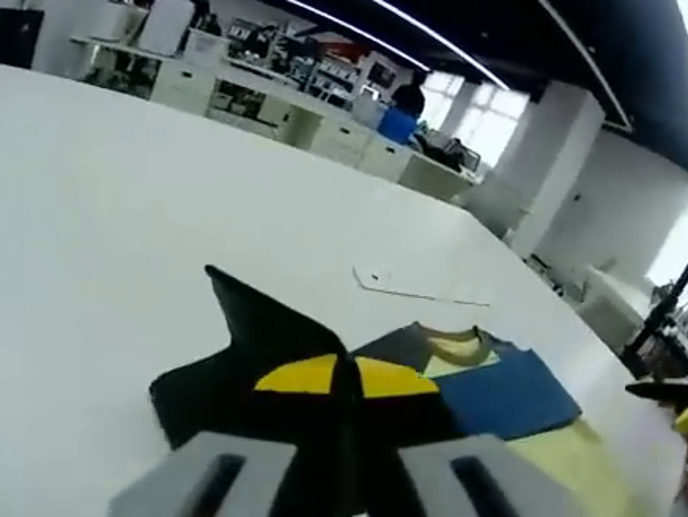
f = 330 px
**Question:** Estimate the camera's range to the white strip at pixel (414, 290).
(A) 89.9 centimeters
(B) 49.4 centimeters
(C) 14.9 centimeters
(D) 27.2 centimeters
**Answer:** (B) 49.4 centimeters

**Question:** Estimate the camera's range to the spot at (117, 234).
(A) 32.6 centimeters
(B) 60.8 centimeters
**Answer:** (A) 32.6 centimeters

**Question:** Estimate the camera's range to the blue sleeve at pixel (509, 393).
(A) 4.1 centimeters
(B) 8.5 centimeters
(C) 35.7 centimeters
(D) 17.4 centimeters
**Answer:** (C) 35.7 centimeters

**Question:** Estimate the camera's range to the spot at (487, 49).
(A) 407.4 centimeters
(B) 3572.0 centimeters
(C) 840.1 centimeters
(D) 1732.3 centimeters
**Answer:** (A) 407.4 centimeters

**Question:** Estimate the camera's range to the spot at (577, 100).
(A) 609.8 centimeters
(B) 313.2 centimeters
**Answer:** (B) 313.2 centimeters

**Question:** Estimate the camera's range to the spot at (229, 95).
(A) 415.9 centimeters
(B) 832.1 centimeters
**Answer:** (A) 415.9 centimeters

